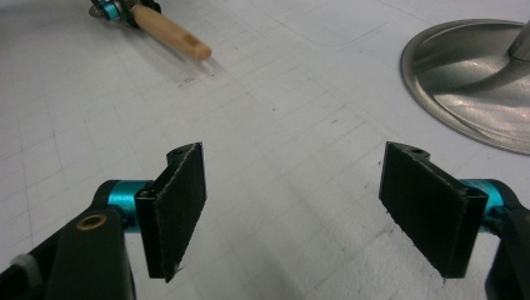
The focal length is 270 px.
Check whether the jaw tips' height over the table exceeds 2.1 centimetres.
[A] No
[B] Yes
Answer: [B] Yes
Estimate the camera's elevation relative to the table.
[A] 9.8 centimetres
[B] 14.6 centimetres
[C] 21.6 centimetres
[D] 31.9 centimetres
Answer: [B] 14.6 centimetres
